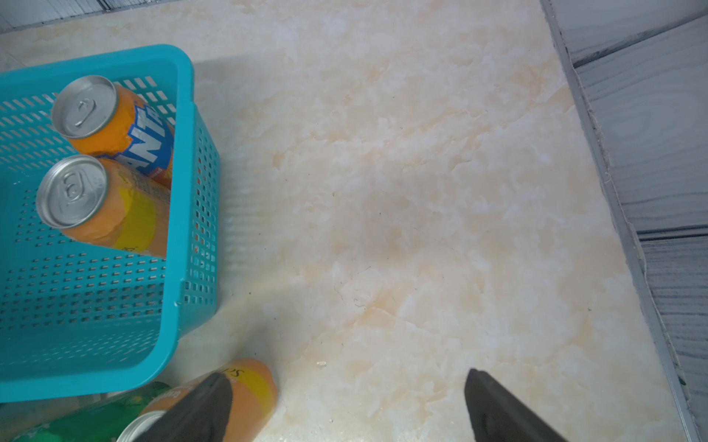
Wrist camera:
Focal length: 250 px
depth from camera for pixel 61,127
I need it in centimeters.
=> about 19.5 centimeters
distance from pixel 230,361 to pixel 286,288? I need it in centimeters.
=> about 8.9 centimeters
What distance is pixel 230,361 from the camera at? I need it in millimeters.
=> about 258 millimeters
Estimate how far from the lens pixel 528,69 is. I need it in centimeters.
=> about 29.8 centimeters
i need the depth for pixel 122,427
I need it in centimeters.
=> about 19.2 centimeters
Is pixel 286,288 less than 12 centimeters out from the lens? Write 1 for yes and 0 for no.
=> 0
